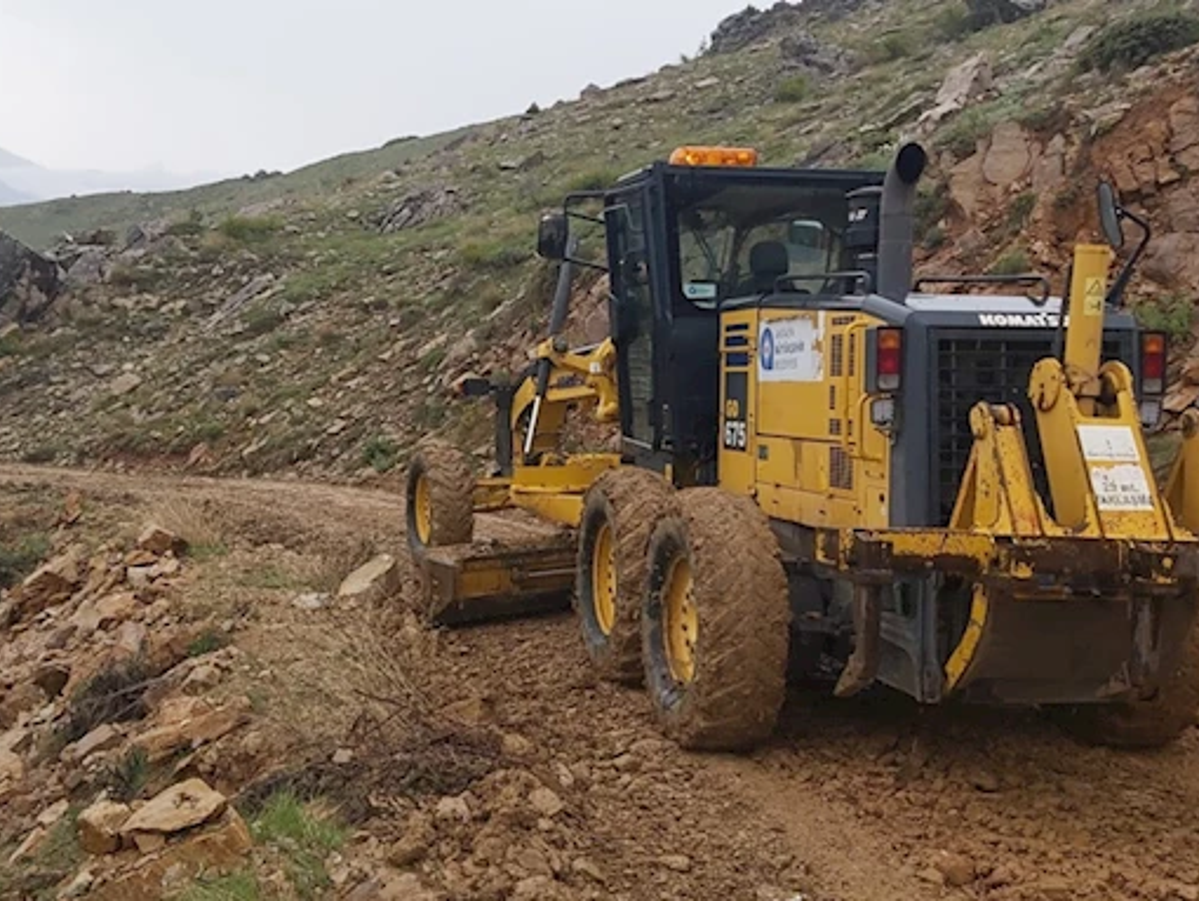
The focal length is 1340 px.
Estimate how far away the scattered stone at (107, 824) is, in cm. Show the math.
Edge pixels: (76, 817), (129, 817)
True size ≈ 23.5 cm
Size in pixels = 129 − 76 = 53 px
Distance = focal length × true size ÷ size in pixels = 1340 × 23.5 ÷ 53 = 594.2 cm
